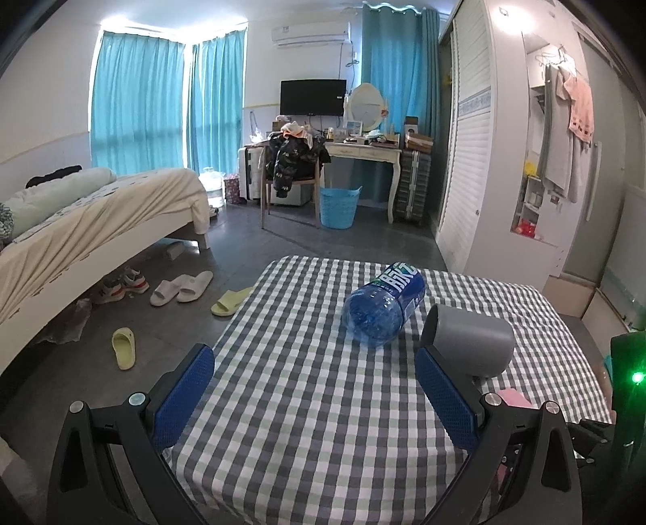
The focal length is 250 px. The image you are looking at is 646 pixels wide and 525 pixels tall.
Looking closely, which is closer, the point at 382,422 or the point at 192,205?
the point at 382,422

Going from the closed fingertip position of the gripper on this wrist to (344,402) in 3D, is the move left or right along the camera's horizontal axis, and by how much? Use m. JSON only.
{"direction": "right", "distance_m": 0.030}

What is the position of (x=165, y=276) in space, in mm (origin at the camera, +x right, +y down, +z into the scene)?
(-907, -4, 1331)

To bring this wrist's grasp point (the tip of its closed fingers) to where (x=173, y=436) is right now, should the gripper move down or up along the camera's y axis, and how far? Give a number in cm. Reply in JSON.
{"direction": "down", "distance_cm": 1.9}

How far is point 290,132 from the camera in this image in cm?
148.3

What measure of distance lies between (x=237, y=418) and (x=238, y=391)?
1.23 inches

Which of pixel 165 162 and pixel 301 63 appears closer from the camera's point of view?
pixel 301 63

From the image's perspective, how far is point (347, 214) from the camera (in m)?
2.004

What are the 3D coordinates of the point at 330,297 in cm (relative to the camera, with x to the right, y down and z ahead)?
(2.4, 3.0, 36.0)

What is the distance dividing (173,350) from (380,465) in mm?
962

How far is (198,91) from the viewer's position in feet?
8.178

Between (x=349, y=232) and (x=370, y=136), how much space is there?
3.209ft

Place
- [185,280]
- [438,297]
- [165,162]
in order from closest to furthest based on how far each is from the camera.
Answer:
[438,297]
[185,280]
[165,162]

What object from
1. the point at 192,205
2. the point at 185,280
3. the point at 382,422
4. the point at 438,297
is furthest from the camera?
the point at 192,205

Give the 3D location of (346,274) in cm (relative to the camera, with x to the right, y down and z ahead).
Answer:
(5.5, -0.4, 41.4)

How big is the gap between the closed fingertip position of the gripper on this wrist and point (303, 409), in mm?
117

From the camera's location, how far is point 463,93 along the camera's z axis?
1147 millimetres

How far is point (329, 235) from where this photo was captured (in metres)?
1.929

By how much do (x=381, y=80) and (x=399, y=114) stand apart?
420mm

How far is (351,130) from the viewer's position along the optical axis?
2.209 m

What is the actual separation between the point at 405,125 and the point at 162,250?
2477 millimetres

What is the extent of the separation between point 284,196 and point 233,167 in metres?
1.816

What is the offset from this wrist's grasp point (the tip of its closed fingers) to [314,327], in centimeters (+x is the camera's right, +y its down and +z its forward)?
(0.1, 2.8, 17.3)

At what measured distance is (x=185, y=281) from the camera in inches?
48.61

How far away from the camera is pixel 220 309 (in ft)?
3.587

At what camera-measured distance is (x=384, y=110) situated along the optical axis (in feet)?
6.593

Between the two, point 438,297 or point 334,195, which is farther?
point 334,195
